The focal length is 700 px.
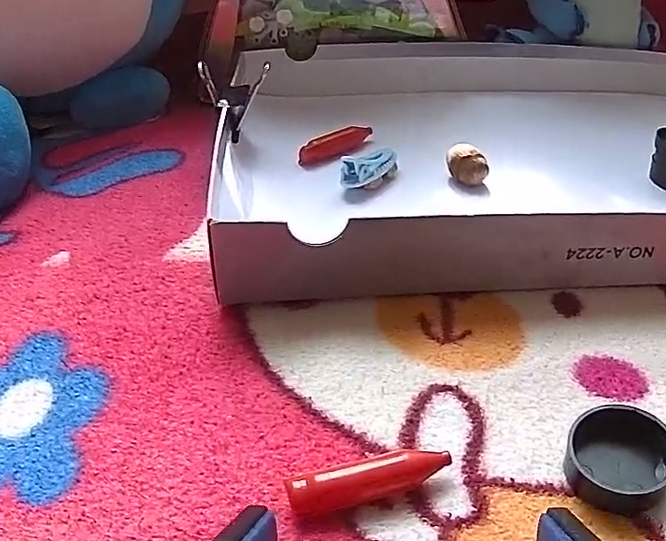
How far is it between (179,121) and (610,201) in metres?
0.25

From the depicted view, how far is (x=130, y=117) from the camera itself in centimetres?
41.4

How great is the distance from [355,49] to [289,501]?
0.32 metres

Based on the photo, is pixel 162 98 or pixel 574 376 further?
pixel 162 98

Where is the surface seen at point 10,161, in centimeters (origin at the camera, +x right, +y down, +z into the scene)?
(-15.9, -5.7, 31.5)

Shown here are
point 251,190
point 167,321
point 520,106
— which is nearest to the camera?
point 167,321

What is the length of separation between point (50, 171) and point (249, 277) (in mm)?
186

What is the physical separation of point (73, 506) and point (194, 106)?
1.025 feet

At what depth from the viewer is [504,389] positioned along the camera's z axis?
0.22 metres

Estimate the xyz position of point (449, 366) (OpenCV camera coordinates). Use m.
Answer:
(0.038, 0.031, 0.225)

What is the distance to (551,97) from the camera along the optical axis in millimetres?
429

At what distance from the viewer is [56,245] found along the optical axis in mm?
295

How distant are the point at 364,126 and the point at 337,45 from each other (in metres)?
0.07

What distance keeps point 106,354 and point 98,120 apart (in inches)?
8.80

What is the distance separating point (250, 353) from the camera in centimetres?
23.7

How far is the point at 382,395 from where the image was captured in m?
0.22

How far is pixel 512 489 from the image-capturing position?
0.18 m

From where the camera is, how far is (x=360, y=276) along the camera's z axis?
0.818ft

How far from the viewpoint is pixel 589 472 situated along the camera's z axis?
18.4 cm

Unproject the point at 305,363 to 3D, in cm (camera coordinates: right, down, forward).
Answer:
(-0.9, 3.1, 23.1)

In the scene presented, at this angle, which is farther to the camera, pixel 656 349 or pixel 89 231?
pixel 89 231

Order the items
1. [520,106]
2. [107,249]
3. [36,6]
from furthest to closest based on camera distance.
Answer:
[520,106] > [36,6] > [107,249]

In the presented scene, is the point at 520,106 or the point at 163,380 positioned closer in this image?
the point at 163,380
